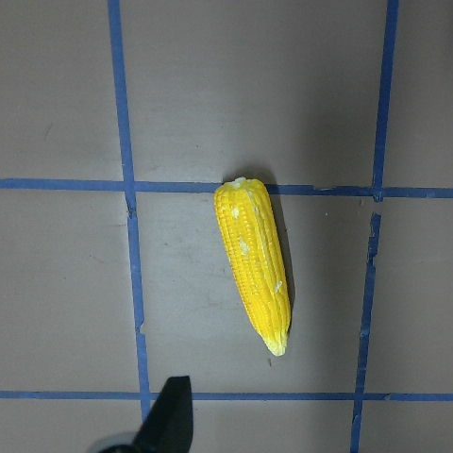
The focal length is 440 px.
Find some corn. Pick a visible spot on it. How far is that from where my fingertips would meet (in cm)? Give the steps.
Where the fingertips would meet: pixel (321, 385), depth ≈ 16.0 cm
Corn: pixel (242, 202), depth ≈ 37.3 cm
Forward = object depth - fingertip depth = 37.3 - 16.0 = 21.3 cm
Right of the fingertips ≈ -5.1 cm
Down from the fingertips ≈ -7.9 cm
Distance = √(forward² + right² + down²) = √(21.3² + (-5.1)² + (-7.9)²) = 23.3 cm
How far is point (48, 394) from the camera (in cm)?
47.5
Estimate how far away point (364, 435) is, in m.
0.505
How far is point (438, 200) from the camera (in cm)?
42.6
